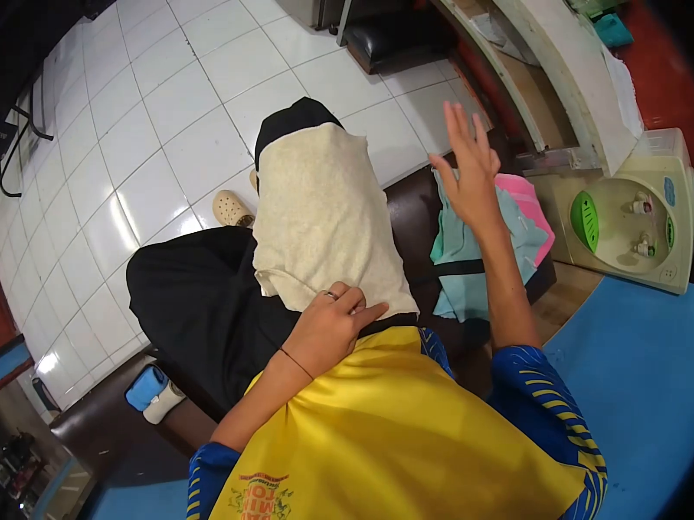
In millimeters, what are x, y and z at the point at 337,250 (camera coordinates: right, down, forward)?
(-12, -12, 344)

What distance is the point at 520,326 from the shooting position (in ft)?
0.90

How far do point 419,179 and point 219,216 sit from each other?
2.307ft

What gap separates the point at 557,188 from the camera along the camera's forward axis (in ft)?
1.75

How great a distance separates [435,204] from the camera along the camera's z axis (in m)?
0.45

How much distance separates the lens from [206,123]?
2.770ft

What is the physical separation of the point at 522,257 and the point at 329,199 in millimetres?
395

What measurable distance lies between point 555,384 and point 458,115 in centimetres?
32.9

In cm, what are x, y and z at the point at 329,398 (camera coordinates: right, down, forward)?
(-1.7, 15.1, 26.2)

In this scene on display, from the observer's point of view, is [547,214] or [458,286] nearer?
[458,286]

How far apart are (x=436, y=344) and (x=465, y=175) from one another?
24.4cm

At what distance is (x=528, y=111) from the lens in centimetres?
38.3

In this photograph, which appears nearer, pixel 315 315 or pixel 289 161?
pixel 315 315

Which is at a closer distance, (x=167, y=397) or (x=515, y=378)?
(x=515, y=378)

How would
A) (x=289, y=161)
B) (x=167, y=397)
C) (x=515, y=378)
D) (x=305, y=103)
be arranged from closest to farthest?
(x=515, y=378)
(x=289, y=161)
(x=167, y=397)
(x=305, y=103)

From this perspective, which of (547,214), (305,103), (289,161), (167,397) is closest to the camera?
(289,161)

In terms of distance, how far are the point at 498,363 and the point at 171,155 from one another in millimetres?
1215

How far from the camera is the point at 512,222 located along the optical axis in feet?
1.44

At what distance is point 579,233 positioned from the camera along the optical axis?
1.664 feet

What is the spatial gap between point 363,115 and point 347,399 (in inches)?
37.61

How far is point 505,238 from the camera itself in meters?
0.28

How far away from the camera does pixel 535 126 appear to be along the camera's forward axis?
1.283 feet

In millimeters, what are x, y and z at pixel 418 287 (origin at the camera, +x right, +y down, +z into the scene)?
(127, 49, 461)
